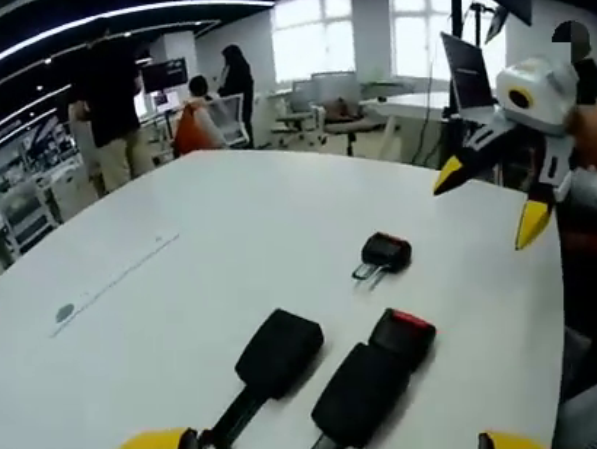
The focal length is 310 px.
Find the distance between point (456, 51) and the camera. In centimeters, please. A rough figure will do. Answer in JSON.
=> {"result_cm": 66}
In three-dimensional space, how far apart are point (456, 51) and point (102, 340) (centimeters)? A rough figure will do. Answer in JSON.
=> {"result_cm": 95}
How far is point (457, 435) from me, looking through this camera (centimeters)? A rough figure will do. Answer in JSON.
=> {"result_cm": 16}
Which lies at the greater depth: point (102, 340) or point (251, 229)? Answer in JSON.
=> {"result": "point (251, 229)"}
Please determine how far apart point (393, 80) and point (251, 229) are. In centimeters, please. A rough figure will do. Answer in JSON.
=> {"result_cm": 408}
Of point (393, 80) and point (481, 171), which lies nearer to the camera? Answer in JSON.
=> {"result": "point (481, 171)"}
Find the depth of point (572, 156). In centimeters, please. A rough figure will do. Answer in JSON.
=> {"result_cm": 22}
